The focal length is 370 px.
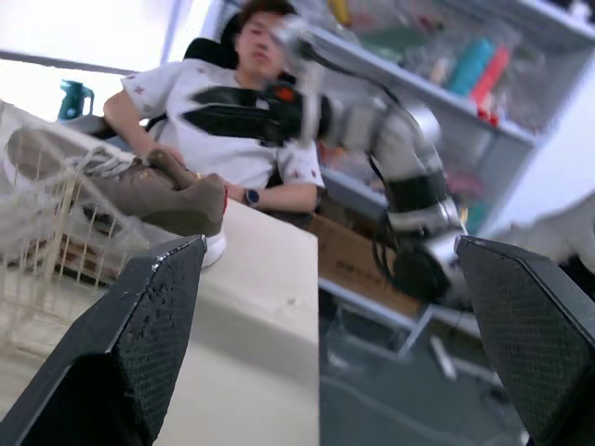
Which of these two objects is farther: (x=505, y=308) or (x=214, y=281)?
(x=214, y=281)

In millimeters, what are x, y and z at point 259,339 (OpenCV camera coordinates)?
(-42, 126, 391)

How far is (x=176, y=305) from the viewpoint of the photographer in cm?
7.9

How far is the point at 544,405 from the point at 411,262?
1.023 feet

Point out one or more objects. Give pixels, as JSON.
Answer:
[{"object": "person", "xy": [206, 144]}]

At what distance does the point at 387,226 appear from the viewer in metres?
0.422

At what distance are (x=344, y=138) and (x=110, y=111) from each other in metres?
0.853

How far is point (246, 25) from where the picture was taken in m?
0.998

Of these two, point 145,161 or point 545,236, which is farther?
point 145,161

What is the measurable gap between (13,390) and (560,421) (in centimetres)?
30.2

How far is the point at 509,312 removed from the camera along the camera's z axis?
7.9cm

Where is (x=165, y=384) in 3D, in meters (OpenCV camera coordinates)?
(-0.027, 0.033, 0.074)

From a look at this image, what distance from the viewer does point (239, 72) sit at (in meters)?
1.061

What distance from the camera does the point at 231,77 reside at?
1.082 meters

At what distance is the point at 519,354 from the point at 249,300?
390 millimetres

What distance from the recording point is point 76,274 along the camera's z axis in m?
0.340

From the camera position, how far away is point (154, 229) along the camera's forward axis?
41.4 cm

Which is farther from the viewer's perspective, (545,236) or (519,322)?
(545,236)
